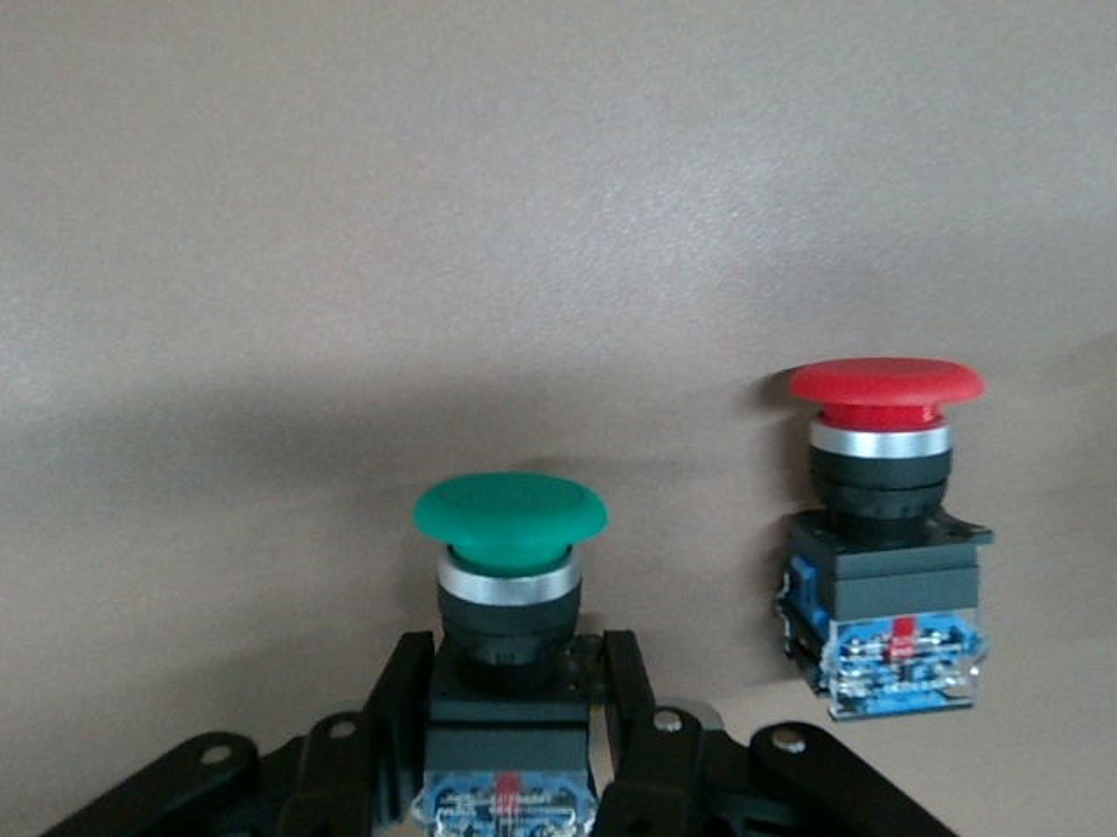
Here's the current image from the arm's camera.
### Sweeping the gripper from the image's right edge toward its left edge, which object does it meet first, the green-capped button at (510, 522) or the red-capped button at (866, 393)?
the red-capped button

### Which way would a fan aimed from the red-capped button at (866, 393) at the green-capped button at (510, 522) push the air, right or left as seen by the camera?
left

